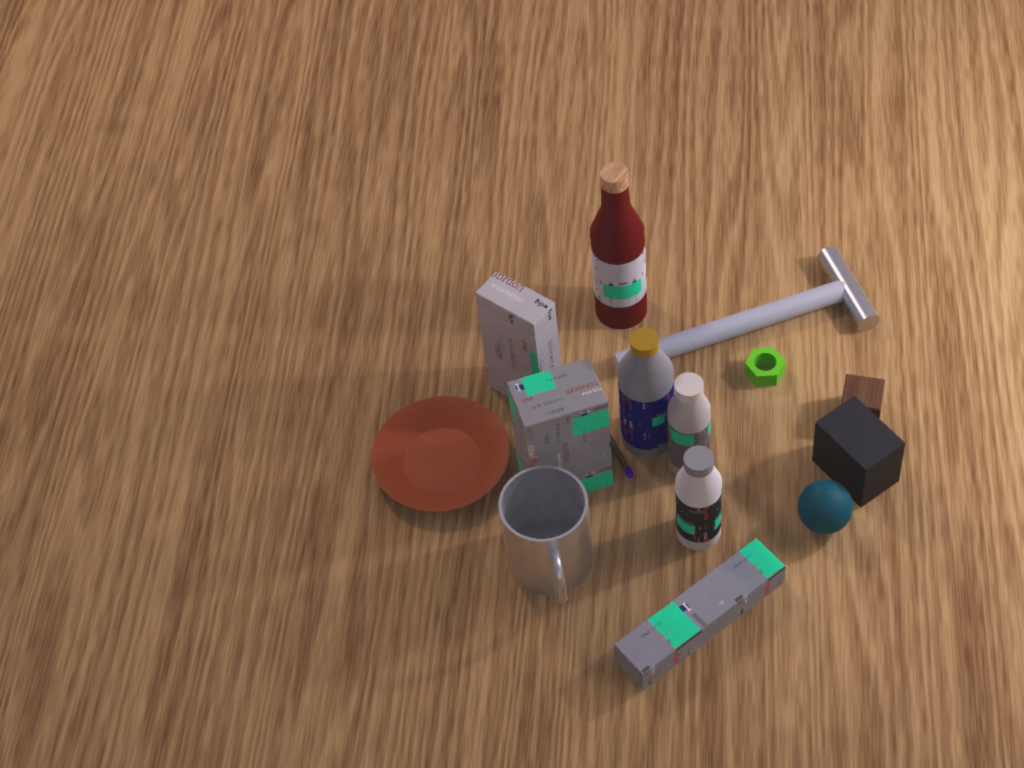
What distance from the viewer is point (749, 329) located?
6.644 feet

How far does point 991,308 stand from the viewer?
80.01 inches

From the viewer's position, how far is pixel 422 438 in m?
1.985

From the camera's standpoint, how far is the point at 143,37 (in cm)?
242.0

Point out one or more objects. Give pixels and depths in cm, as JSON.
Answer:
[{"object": "box", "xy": [516, 331], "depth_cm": 189.3}]

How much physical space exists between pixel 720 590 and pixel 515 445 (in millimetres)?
300

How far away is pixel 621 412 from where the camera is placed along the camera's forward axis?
1.914 meters

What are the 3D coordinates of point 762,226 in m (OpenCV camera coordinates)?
(0.298, -0.187, 2.132)

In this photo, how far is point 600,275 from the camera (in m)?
1.993

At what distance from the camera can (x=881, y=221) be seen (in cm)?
212.2

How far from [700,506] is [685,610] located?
0.105 meters

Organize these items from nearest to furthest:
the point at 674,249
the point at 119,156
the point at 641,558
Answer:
the point at 641,558
the point at 674,249
the point at 119,156

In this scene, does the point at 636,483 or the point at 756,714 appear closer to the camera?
the point at 756,714

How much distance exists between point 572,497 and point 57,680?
0.563 m

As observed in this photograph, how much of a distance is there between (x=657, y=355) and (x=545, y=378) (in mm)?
118

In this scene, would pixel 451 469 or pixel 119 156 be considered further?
pixel 119 156

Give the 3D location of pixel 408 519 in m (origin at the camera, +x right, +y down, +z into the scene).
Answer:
(-0.111, 0.146, 1.929)

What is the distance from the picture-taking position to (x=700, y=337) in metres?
2.013
